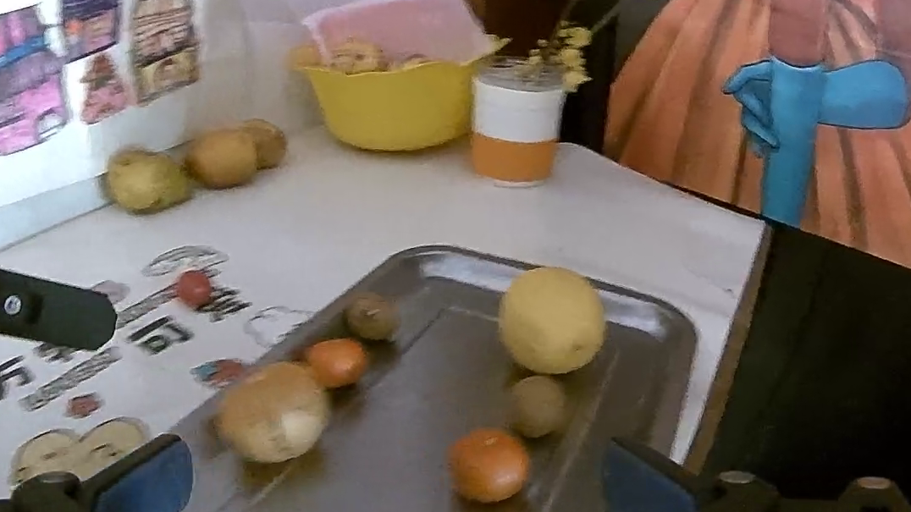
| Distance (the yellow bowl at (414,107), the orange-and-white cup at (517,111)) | 4 inches |
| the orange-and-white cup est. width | 3 inches |
